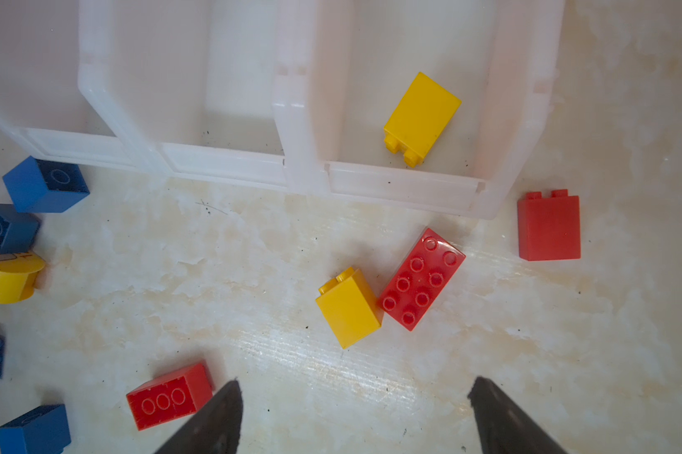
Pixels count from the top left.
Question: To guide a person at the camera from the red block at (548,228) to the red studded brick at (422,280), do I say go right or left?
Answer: left

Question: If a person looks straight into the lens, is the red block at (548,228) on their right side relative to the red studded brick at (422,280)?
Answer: no

